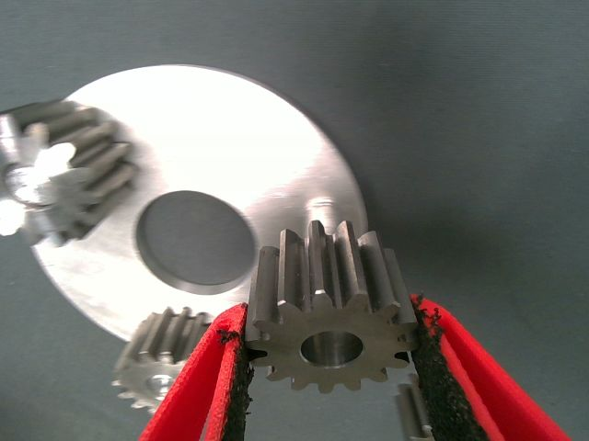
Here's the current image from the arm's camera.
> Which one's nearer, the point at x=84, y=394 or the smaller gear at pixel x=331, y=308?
the smaller gear at pixel x=331, y=308
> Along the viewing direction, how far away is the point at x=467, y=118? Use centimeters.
12.8 centimeters
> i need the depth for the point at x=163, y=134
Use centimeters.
12.4 centimeters
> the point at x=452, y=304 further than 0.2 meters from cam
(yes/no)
no
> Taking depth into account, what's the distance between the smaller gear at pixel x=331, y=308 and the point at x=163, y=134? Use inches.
3.4 inches
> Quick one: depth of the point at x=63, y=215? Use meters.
0.107 meters
